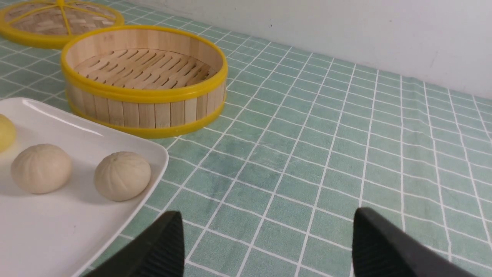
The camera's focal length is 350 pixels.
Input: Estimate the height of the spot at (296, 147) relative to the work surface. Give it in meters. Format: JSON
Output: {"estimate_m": 0.000}
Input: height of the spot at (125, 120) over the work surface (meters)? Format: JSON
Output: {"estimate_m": 0.027}
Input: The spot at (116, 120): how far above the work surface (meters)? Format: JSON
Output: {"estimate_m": 0.024}
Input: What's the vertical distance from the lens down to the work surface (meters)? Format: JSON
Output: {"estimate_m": 0.276}
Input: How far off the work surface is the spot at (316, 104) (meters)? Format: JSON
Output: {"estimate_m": 0.000}
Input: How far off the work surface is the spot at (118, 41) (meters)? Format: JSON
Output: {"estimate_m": 0.050}
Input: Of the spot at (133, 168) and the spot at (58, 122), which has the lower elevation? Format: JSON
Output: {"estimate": "spot at (58, 122)"}
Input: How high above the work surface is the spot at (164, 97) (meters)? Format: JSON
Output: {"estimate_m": 0.063}
